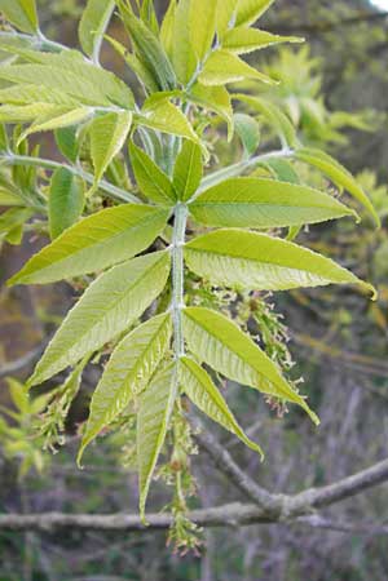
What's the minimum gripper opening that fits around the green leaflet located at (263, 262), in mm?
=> 17 mm
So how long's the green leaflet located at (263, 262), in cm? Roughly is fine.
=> 6 cm
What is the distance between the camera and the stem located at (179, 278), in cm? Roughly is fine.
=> 33 cm
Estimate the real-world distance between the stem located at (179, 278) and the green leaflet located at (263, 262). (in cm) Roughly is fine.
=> 3 cm
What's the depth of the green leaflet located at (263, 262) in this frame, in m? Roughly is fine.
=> 0.32 m
